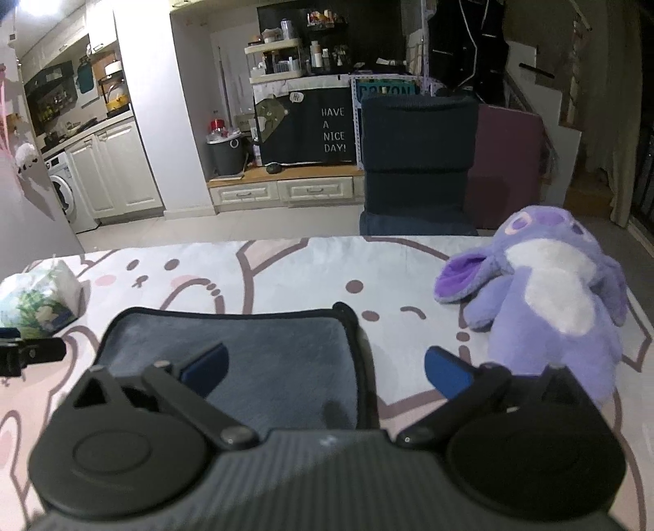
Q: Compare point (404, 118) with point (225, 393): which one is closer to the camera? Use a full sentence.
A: In the comparison between point (404, 118) and point (225, 393), the closer to the camera is point (225, 393).
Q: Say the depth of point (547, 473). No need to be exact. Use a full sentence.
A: The camera's distance to point (547, 473) comes out to 0.04 m.
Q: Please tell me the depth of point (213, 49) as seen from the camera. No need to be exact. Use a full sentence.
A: From the look of it, point (213, 49) is 1.64 m from the camera.
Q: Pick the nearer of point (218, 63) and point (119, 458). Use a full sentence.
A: Of point (218, 63) and point (119, 458), the lower depth value goes to point (119, 458).
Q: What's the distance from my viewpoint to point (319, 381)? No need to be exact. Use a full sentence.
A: From the look of it, point (319, 381) is 0.24 m from the camera.
